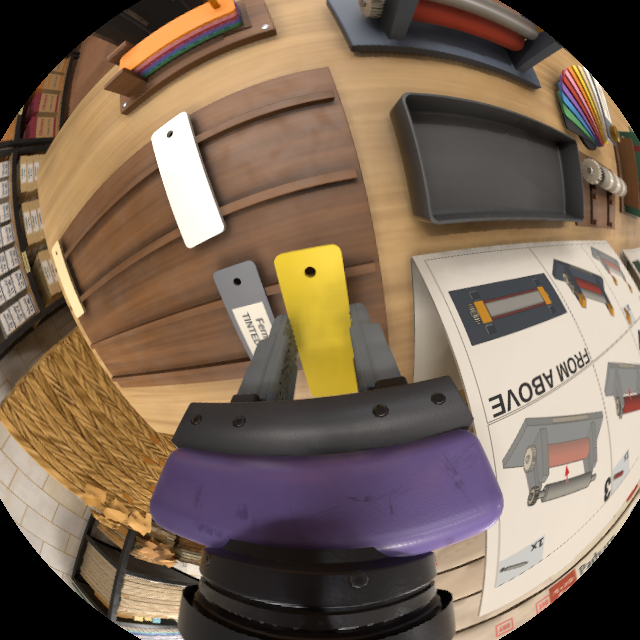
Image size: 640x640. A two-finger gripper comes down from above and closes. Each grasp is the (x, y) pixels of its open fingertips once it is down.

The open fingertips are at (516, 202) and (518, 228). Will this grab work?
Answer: Yes

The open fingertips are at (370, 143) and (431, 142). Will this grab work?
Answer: Yes

